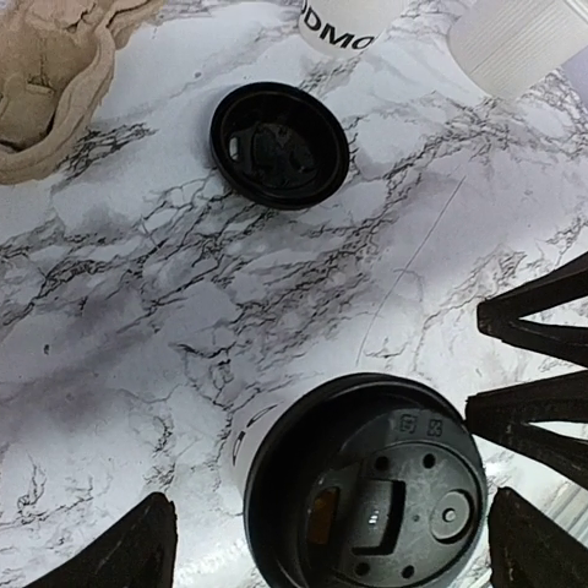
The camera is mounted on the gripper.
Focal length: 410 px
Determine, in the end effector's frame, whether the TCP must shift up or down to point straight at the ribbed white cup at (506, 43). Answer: up
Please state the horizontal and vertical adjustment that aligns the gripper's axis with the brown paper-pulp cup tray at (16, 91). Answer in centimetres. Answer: left by 19.1, up by 12.9
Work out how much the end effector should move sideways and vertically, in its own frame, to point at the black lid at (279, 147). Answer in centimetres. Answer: left by 3.3, up by 7.2
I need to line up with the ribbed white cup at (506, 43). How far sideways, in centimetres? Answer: right by 16.4
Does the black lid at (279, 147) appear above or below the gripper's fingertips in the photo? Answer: above
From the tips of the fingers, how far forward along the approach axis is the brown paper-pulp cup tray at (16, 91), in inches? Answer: 6.1
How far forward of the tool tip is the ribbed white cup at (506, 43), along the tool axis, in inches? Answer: 12.5
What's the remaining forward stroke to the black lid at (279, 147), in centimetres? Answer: 21.2
